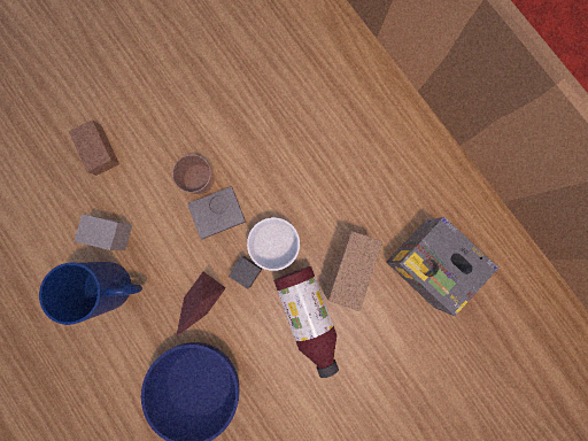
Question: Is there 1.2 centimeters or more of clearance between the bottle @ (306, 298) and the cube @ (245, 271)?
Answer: yes

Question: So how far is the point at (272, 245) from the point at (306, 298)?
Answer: around 10.5 centimeters

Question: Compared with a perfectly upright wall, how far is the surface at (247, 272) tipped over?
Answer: around 89°

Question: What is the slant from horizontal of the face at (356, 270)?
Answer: around 0°

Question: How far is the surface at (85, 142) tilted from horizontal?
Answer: around 0°

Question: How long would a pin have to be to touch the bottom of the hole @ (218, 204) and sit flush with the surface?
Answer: around 0.6 centimeters

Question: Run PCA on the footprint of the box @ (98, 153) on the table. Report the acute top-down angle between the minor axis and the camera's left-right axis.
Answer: around 23°

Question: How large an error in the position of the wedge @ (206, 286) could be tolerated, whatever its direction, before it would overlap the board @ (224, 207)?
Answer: around 5.0 centimeters

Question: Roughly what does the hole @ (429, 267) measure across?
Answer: around 2.5 centimeters

